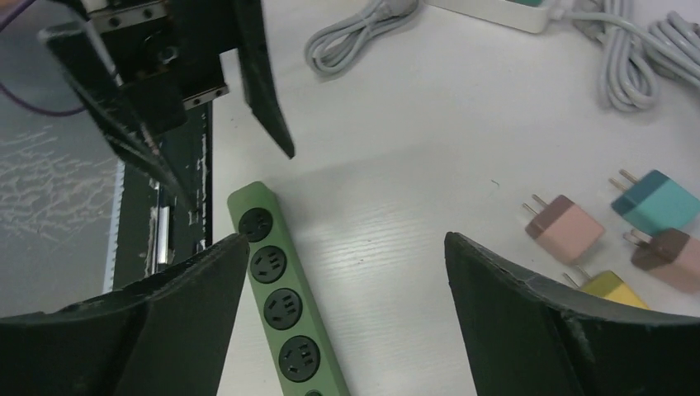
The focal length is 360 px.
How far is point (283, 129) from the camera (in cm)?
27.3
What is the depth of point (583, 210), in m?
0.299
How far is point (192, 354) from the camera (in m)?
0.098
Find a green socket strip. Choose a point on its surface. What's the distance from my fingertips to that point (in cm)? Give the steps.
Where the fingertips would meet: pixel (344, 239), depth ≈ 15.0 cm
Green socket strip: pixel (309, 373), depth ≈ 29.2 cm
Ahead = object depth − fingertip depth = 29.2 − 15.0 = 14.2 cm
Right of the fingertips ≈ -3.0 cm
Down from the fingertips ≈ 12.6 cm
Total distance = √(ahead² + right² + down²) = √(14.2² + (-3.0)² + 12.6²) = 19.2 cm
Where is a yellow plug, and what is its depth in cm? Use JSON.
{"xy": [603, 286], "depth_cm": 27.4}
